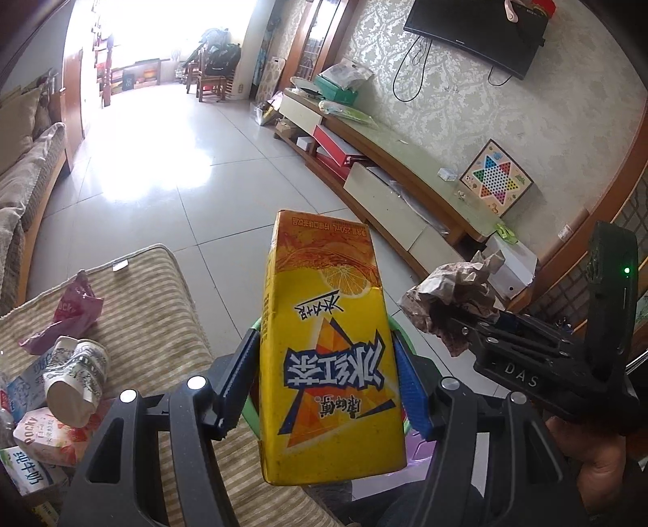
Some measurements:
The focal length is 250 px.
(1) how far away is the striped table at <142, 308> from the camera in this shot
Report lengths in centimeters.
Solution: 23
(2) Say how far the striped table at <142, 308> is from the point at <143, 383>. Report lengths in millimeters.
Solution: 89
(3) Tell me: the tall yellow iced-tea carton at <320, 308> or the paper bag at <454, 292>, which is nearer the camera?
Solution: tall yellow iced-tea carton
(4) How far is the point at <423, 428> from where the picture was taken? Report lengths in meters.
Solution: 0.06
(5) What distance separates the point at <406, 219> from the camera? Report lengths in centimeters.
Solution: 102
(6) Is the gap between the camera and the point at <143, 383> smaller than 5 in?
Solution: No.
